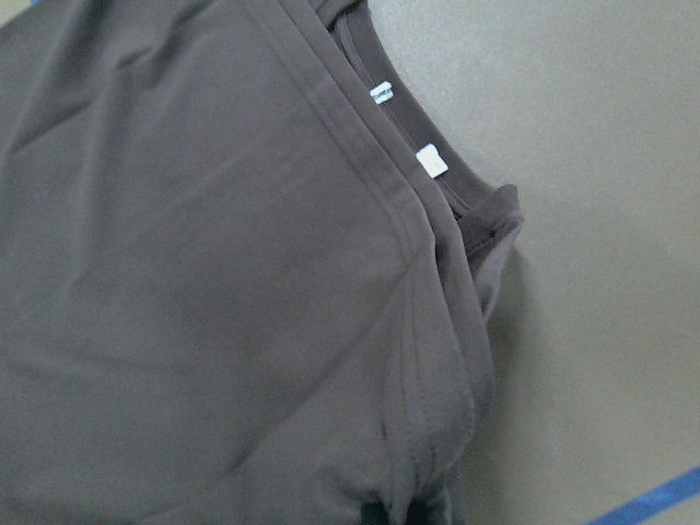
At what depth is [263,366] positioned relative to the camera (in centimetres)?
27.0

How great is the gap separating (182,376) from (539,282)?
0.653ft

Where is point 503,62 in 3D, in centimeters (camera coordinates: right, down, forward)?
(8.4, -11.0, 28.0)

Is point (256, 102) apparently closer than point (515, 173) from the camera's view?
No

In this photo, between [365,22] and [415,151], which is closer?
[415,151]

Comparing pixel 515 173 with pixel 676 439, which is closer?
pixel 676 439

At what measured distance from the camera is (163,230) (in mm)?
304

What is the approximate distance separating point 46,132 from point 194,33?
0.394ft

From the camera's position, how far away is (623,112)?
0.26 meters

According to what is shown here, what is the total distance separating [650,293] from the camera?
0.24 metres

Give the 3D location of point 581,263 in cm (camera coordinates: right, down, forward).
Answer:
(11.4, 0.1, 25.2)

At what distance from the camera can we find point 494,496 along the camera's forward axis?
9.56 inches

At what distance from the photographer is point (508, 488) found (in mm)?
242

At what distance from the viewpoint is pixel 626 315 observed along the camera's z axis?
0.24m

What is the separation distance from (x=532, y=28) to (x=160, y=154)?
23.0 cm

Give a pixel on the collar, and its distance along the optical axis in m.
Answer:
(482, 197), 0.261 m

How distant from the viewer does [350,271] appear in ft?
0.89

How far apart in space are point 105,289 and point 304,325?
130 millimetres
